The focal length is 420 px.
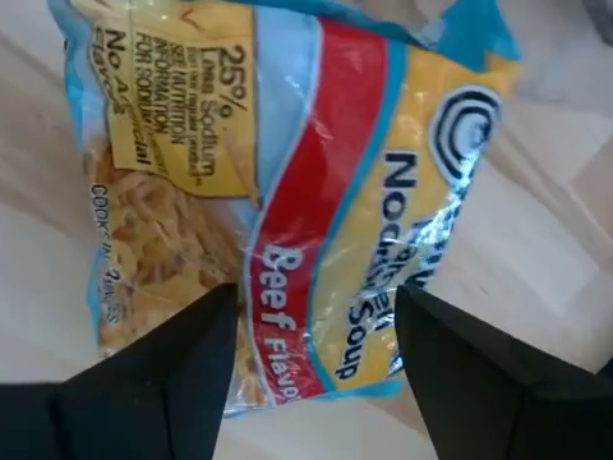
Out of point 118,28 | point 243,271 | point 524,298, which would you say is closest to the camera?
point 118,28

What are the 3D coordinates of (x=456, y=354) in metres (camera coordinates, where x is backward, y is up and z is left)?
(-0.077, -0.023, -0.027)

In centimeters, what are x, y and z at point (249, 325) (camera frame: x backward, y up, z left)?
(-10.3, -2.4, 1.4)

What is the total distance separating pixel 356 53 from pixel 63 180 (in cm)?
9.4

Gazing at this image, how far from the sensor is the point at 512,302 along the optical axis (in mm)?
192

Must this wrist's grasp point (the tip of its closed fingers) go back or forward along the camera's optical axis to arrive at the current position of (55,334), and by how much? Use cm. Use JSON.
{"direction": "forward", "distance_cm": 2.3}

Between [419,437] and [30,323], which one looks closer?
[30,323]

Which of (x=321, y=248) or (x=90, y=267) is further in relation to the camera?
(x=90, y=267)

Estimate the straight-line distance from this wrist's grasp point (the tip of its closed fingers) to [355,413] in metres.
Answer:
0.10

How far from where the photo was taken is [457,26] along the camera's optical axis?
0.10 metres

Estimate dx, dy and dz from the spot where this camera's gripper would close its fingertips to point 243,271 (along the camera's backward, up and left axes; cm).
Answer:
(1.4, 0.9, 1.8)

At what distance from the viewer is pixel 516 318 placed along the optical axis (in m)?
0.20

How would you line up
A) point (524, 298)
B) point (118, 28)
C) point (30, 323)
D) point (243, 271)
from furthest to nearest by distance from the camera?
1. point (524, 298)
2. point (30, 323)
3. point (243, 271)
4. point (118, 28)

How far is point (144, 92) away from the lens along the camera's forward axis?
79 millimetres

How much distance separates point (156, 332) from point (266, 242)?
1.21 inches

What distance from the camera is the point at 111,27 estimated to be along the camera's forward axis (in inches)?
2.93

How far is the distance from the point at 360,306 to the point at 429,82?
0.06 meters

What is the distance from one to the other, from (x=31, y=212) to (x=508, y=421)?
132 millimetres

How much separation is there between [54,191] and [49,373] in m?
0.06

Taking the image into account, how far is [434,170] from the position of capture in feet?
0.31

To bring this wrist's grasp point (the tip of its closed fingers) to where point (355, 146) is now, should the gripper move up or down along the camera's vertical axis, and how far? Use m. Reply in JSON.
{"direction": "up", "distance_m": 0.037}

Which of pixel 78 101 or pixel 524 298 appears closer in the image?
pixel 78 101

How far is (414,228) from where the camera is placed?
0.10 m

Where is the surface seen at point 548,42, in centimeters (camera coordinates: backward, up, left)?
(-16.0, 7.0, -9.0)

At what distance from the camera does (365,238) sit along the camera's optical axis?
9.6cm

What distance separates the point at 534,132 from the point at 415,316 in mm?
116

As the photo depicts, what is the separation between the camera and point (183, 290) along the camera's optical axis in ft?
0.33
